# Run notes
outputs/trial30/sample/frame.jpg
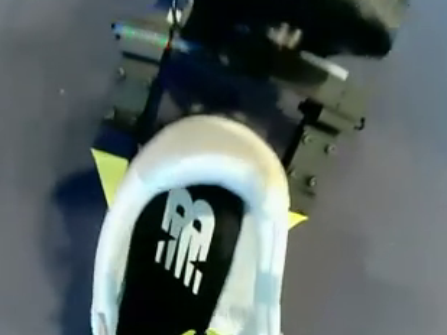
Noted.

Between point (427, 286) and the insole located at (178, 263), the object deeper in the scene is point (427, 286).
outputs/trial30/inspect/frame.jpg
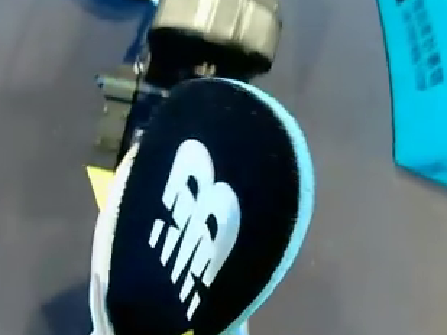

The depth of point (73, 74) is 25.7 centimeters.
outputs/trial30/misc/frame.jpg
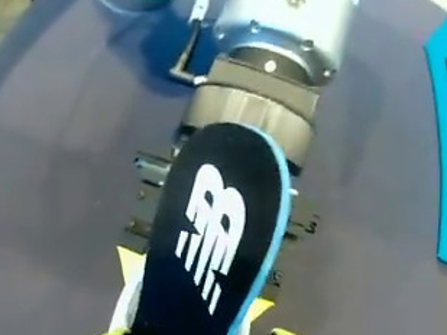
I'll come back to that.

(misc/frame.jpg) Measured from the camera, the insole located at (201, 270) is 12.3 centimeters away.
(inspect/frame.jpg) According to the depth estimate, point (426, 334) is 30.8 centimeters from the camera.
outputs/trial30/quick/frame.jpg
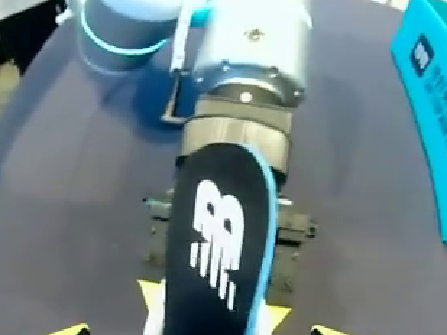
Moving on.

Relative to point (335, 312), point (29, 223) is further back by 5.0 centimeters.
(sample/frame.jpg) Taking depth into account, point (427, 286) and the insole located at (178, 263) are 25.8 centimeters apart.
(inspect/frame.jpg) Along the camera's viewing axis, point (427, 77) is 28.8 centimeters out.
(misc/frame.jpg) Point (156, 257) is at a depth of 14.0 centimeters.
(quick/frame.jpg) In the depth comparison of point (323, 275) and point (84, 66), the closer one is point (323, 275).
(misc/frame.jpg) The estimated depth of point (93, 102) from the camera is 31.0 centimeters.
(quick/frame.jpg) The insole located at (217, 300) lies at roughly 13.6 centimeters from the camera.
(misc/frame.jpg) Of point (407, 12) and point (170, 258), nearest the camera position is point (170, 258).
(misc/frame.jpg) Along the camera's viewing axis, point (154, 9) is 28.2 centimeters out.
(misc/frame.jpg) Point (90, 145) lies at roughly 29.0 centimeters from the camera.
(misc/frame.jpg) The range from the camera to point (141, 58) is 33.7 centimeters.
